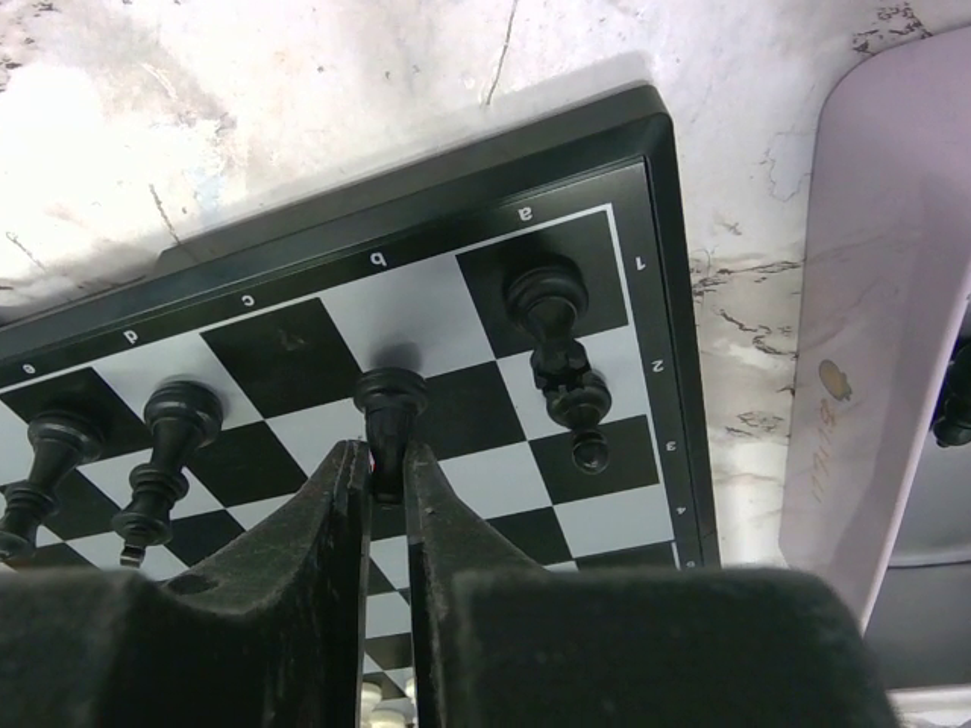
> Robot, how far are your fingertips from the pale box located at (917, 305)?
Approximately 10 cm
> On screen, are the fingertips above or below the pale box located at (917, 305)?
Below
